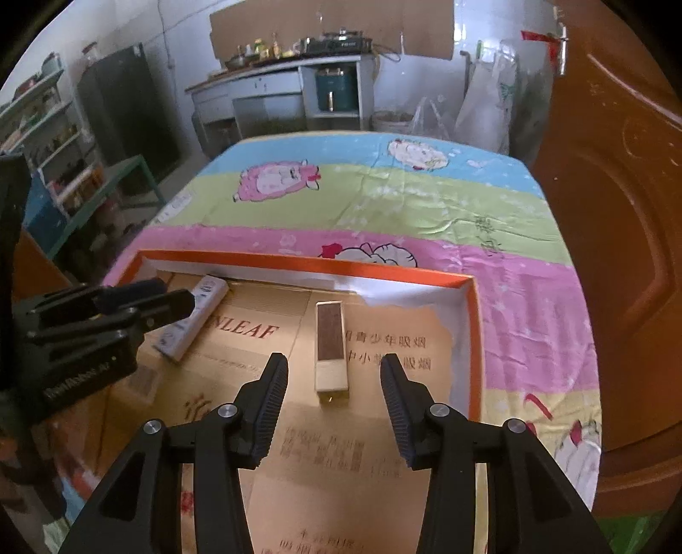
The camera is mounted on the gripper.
Operator: Quick one: is the gold-and-brown box under 0.7 cm wide? (yes/no)
Robot: no
Operator: Can you measure the gold-and-brown box at (329, 346) to the orange-rimmed tray at (307, 261) in cm? Round it.
Robot: 6
Operator: Estimate how far from the lens the orange-rimmed tray is. Answer in cm. Round it.
Robot: 17
